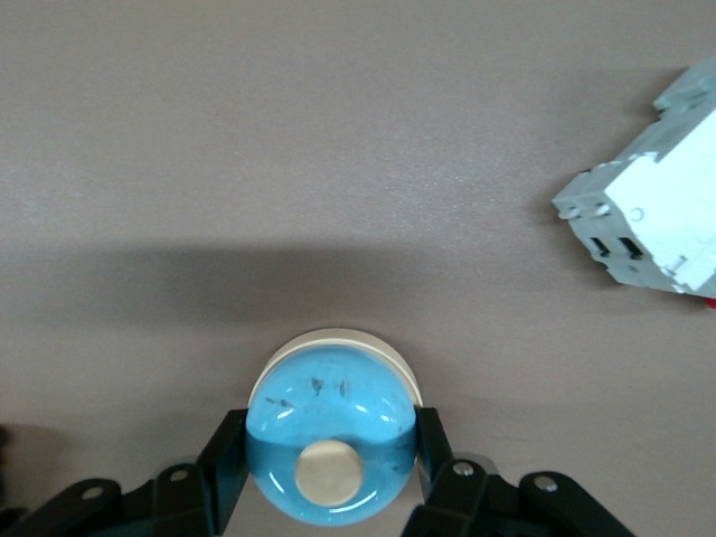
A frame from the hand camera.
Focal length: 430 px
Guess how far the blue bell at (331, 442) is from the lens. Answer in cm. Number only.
12.5
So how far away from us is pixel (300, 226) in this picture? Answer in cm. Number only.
16.0
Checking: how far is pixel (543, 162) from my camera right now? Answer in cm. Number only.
15.9
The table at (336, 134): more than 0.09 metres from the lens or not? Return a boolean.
True
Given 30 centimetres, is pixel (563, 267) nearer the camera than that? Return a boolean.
True
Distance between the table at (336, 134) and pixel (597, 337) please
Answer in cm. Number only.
12.5
